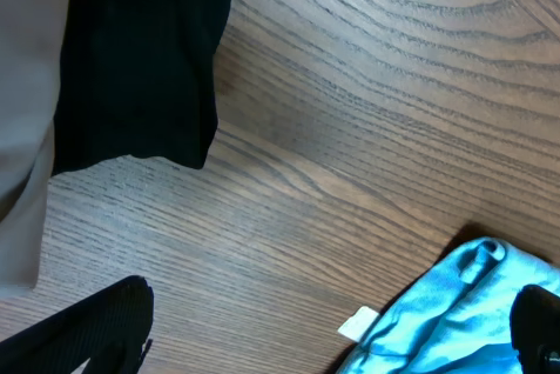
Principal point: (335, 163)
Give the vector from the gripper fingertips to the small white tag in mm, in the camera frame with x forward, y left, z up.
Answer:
[161, -13, -78]
